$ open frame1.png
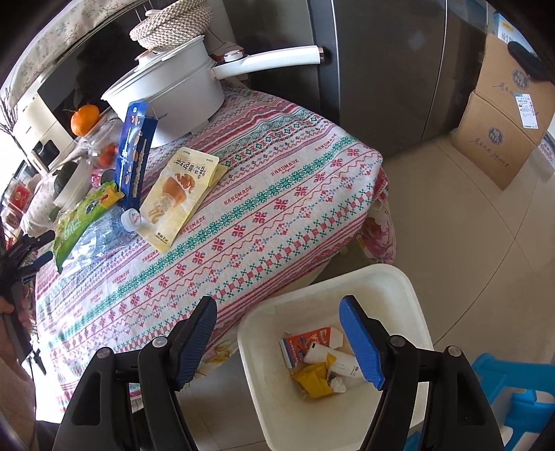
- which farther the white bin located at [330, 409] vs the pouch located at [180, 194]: The white bin.
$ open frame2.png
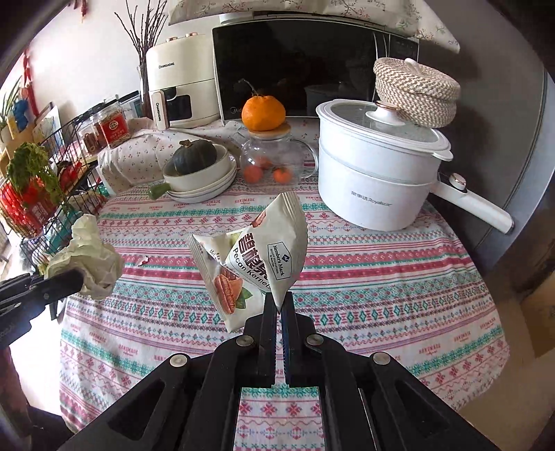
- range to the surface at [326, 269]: 312mm.
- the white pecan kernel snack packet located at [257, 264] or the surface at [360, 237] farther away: The surface at [360, 237].
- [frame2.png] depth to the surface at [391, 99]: 257mm.
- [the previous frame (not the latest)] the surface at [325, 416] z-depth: 310mm.
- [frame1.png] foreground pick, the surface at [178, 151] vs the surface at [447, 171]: The surface at [178, 151].
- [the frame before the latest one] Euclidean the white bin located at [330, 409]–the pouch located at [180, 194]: 477mm.
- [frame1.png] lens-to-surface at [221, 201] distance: 265mm.
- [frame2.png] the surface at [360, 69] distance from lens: 318mm.
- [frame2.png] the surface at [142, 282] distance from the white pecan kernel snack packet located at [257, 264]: 290mm.
